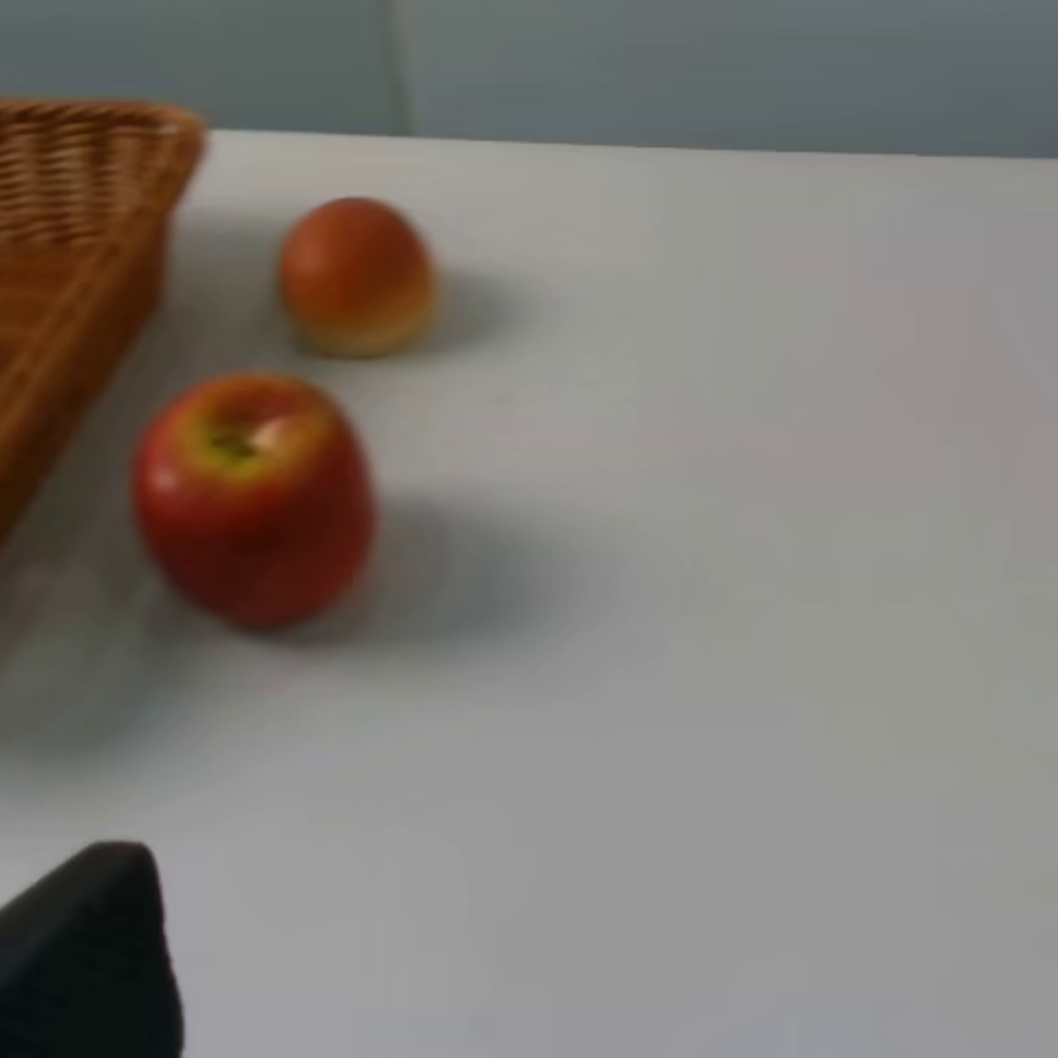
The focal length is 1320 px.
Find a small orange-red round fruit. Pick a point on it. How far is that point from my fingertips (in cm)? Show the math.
Where the fingertips would meet: pixel (682, 879), depth ~ 12.0 cm
Small orange-red round fruit: pixel (360, 278), depth ~ 54.7 cm
Forward = object depth - fingertip depth = 54.7 - 12.0 = 42.7 cm
Right of the fingertips ~ -11.6 cm
Down from the fingertips ~ -13.7 cm
Straight-line distance = sqrt(forward**2 + right**2 + down**2) = sqrt(42.7**2 + (-11.6)**2 + (-13.7)**2) = 46.3 cm
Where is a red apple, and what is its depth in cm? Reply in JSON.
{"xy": [258, 499], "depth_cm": 42.6}
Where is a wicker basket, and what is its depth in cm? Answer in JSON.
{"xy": [18, 287], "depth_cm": 59.0}
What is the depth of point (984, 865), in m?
0.403
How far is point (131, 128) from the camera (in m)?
0.583
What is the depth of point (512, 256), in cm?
61.5
